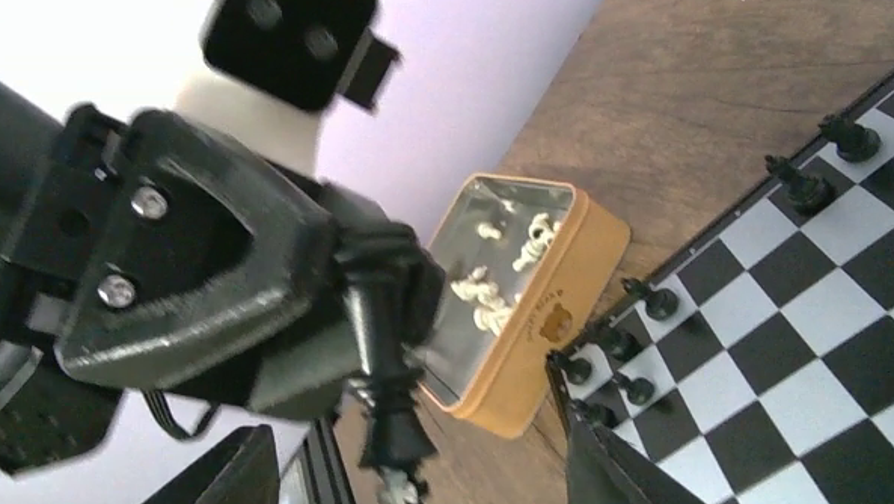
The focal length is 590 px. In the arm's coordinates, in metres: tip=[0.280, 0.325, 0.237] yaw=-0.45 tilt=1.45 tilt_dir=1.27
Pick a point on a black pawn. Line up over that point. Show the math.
Black pawn: pixel (858, 142)
Going straight down, the gripper lands: below the image
Gap right in the image ≈ 0.101 m
Gap up in the image ≈ 0.201 m
Image right, in the arm's axes = (cos(yaw), sin(yaw)) = (cos(-0.45), sin(-0.45)) = (0.900, -0.435)
Image up, in the arm's axes = (-sin(yaw), cos(yaw)) = (0.435, 0.900)
Move = gap right × image right + gap up × image up = 0.101 × (0.900, -0.435) + 0.201 × (0.435, 0.900) = (0.178, 0.137) m
New position = tip + move = (0.280, 0.325) + (0.178, 0.137) = (0.458, 0.462) m
Distance to move = √(0.178² + 0.137²) = 0.225 m
Lined up to begin with (within 0.02 m)? 0.225 ≥ 0.02, so no
